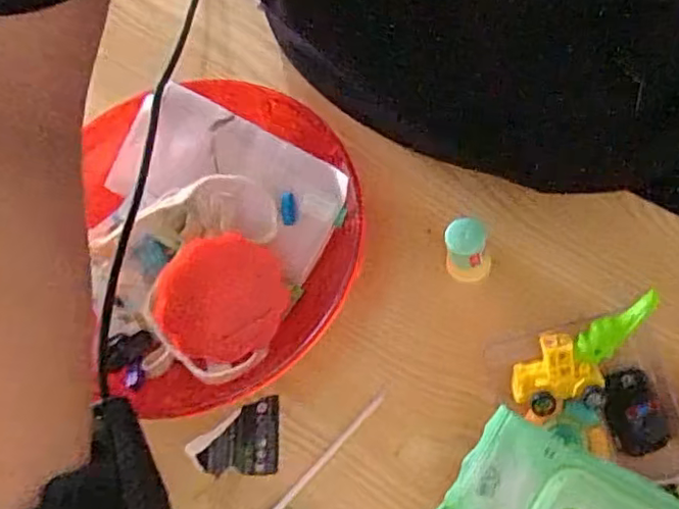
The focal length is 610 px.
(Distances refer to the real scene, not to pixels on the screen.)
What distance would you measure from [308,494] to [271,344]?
90 millimetres

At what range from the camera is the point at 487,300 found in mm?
374

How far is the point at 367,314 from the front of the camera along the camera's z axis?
39.1 cm

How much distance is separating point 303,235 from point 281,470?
142mm

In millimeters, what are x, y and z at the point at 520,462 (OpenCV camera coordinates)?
(88, 102, 286)

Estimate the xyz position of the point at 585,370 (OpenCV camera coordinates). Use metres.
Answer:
(0.133, 0.064, 0.310)

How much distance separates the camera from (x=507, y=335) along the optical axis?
0.362m

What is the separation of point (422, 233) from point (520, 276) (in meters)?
0.070

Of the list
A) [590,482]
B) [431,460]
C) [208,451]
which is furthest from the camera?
[208,451]

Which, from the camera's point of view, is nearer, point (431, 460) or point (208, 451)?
point (431, 460)

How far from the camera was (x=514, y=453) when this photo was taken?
287 mm

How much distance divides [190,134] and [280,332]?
0.145 meters

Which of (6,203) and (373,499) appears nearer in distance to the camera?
(6,203)

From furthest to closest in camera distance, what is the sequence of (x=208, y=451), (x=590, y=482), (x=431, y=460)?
1. (x=208, y=451)
2. (x=431, y=460)
3. (x=590, y=482)

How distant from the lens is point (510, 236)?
1.269ft

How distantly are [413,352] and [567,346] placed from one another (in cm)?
9.7

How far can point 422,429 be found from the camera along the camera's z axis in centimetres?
35.5

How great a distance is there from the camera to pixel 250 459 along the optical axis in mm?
376

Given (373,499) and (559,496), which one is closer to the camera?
(559,496)

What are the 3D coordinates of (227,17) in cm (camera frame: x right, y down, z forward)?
(-8.3, -18.5, 50.2)

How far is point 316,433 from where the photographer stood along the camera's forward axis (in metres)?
0.371

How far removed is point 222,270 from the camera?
0.398 metres

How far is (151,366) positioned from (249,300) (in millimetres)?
66
